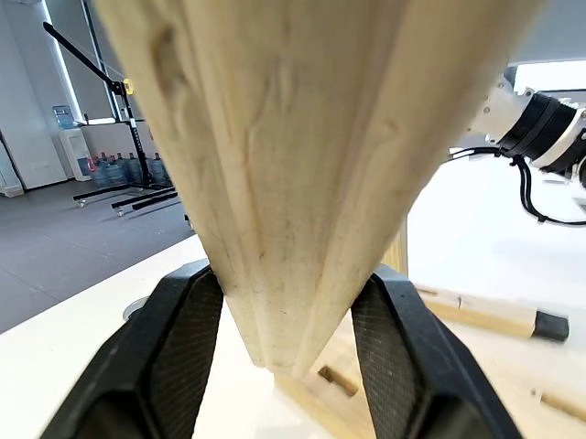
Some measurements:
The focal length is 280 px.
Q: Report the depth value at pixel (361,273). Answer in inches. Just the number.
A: 2.7
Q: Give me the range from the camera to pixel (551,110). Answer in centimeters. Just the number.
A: 29.0
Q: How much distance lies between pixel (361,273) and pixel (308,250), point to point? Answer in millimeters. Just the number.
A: 15
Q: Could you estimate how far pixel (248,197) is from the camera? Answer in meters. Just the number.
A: 0.056
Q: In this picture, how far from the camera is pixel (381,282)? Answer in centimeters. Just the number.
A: 7.1
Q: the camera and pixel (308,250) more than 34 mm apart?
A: yes
